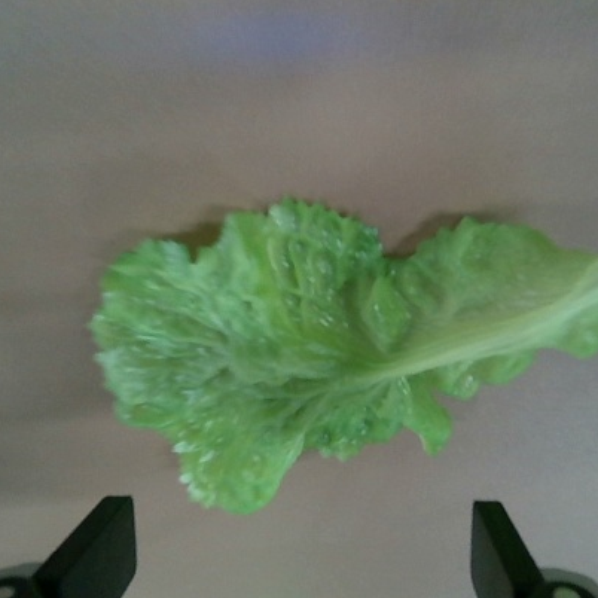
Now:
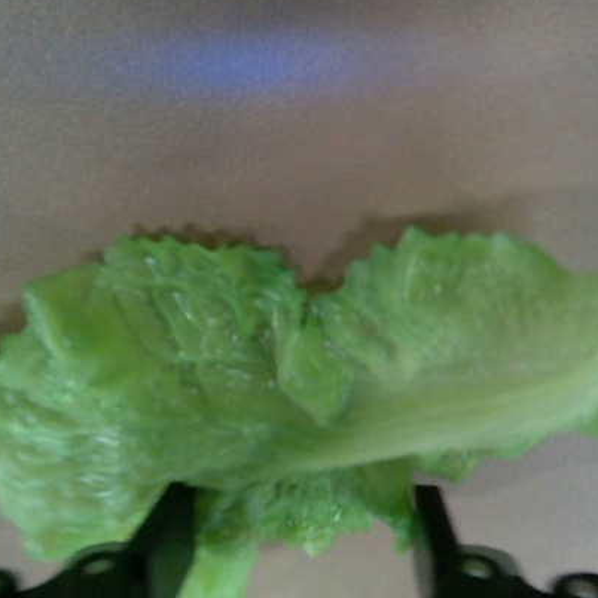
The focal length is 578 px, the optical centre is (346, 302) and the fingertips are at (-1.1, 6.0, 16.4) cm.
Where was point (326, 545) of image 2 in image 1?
[353, 453]
